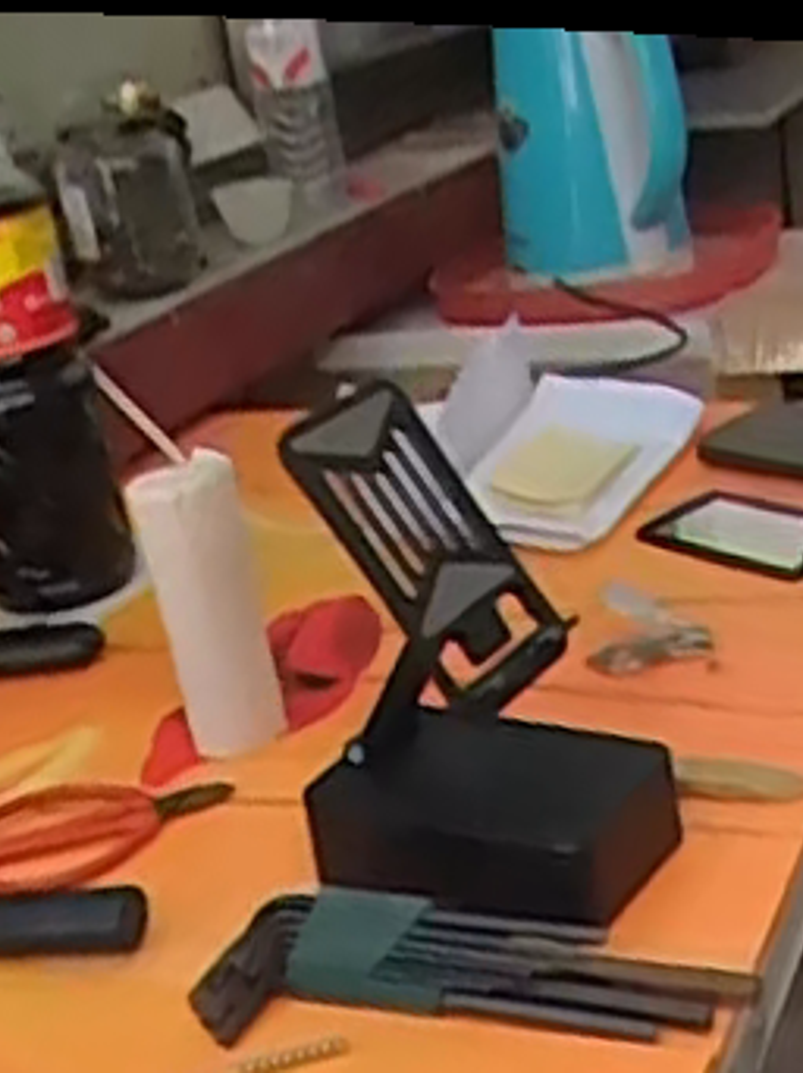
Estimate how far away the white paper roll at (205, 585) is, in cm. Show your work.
Edges: (174, 464), (246, 753)
Physical size ≈ 12.7 cm
Size in the image = √((246 − 174)² + (753 − 464)²) = 298 px
Focal length ≈ 1770 px
Distance from the camera = focal length × physical size ÷ size in the image = 1770 × 12.7 ÷ 298 = 75.4 cm
